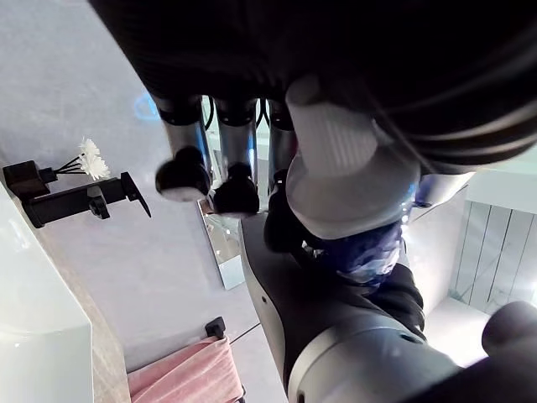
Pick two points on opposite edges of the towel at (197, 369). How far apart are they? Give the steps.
Actual span ≈ 29.9 cm
Endpoints: (138, 369), (236, 369)
Span in pixels = 236 - 138 = 98 px
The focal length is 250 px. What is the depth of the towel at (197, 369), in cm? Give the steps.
Depth = focal length × actual span / span in pixels = 250 × 29.9 / 98 = 76.3 cm
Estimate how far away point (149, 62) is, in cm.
6.8
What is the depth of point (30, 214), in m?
0.404
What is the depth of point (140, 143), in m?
0.544
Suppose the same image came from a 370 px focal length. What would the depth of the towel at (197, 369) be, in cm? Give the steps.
Depth = focal length × actual span / span in pixels = 370 × 29.9 / 98 = 112.9 cm
